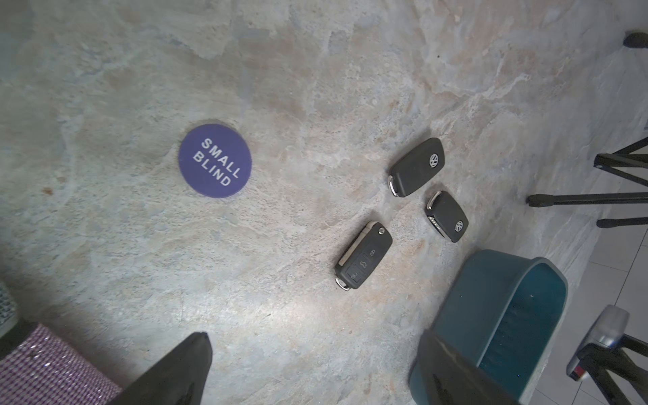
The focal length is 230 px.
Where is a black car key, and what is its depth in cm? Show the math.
Pixel: (361, 259)
Edges: (340, 286), (384, 228)
Apparent size = √((384 − 340)² + (286 − 228)²) = 73 px
Actual size ≈ 6.7 cm
Distance from the camera = focal length × actual size / apparent size = 230 × 6.7 / 73 = 21.1 cm
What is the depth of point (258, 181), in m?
0.174
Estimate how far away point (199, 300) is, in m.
0.174
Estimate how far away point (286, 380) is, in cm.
22.3
